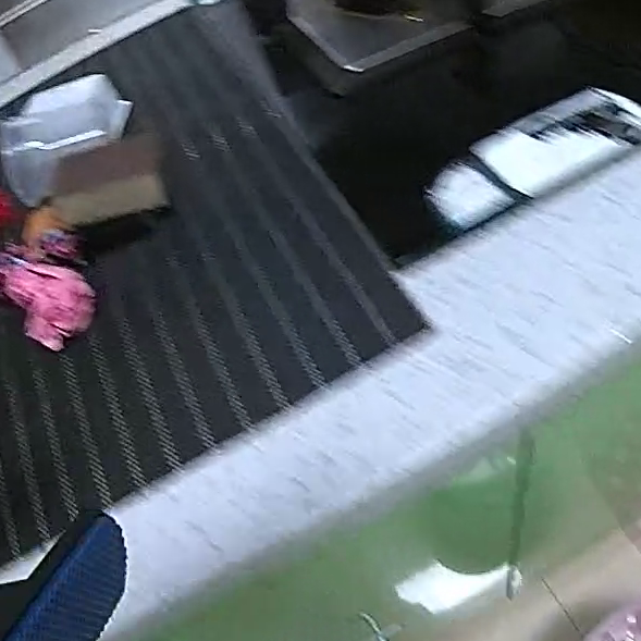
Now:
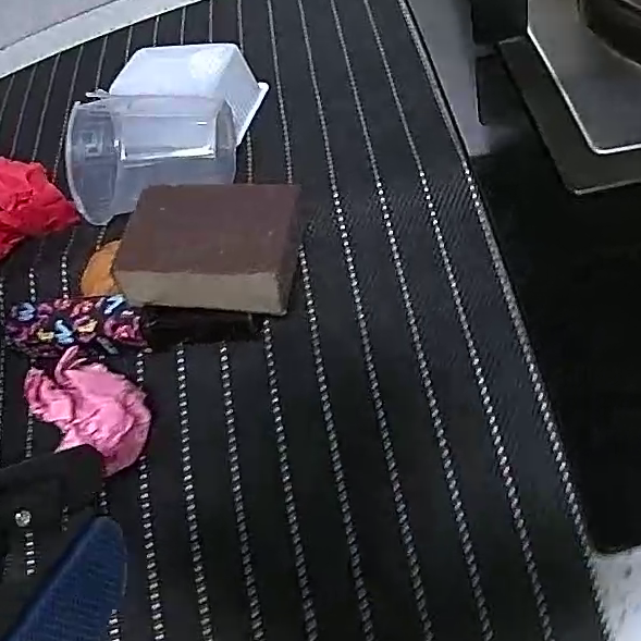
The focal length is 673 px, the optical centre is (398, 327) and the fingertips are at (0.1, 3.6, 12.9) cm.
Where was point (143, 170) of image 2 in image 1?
[58, 152]
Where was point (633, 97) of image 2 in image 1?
[370, 35]
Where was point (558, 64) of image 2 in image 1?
[316, 31]
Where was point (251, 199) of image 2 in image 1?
[130, 143]
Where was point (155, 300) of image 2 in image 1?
[80, 220]
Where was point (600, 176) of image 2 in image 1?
[354, 81]
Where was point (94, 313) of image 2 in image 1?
[40, 246]
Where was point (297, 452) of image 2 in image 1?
[193, 280]
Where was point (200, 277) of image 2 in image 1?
[105, 187]
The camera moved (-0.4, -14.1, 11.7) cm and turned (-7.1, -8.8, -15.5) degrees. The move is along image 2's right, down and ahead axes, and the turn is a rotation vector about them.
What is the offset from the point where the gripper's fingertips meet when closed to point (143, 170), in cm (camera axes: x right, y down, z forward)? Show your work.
Match in image 1: (58, 152)
Lens distortion: too large to triangulate
Depth ≈ 28.1 cm
Right of the camera ≈ -11.5 cm
Down from the camera ≈ -7.0 cm
Offset = (right, down, depth) - fingertips = (-11.5, -7.0, 28.1) - (0.1, 3.6, 12.9) = (-11.6, -10.6, 15.2) cm
Between the fingers? no
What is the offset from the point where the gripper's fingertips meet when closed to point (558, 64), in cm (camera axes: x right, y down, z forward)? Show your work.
Match in image 1: (316, 31)
Lens distortion: too large to triangulate
Depth ≈ 31.6 cm
Right of the camera ≈ 8.1 cm
Down from the camera ≈ -13.3 cm
Offset = (right, down, depth) - fingertips = (8.1, -13.3, 31.6) - (0.1, 3.6, 12.9) = (8.0, -16.9, 18.7) cm
Between the fingers? no
